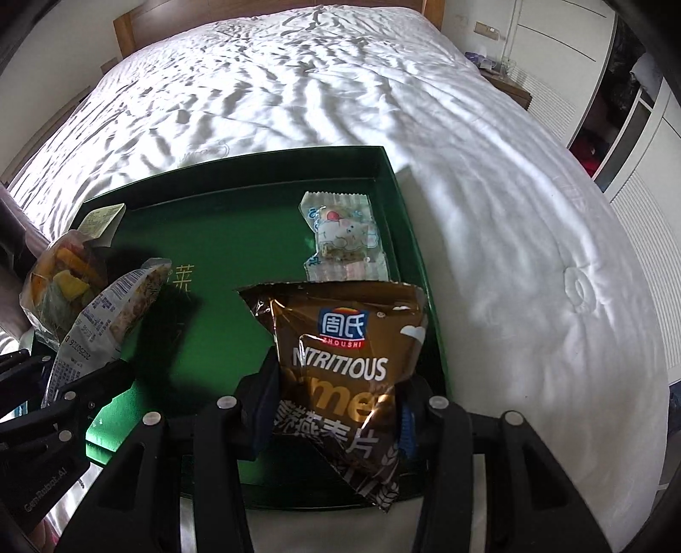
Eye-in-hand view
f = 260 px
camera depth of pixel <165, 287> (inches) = 6
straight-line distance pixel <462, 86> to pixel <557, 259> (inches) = 14
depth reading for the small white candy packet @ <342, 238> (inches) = 6
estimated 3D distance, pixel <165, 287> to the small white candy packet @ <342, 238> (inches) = 5
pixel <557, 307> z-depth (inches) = 5
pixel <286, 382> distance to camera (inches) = 4
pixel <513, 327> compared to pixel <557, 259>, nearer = pixel <513, 327>
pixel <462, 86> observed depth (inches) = 12
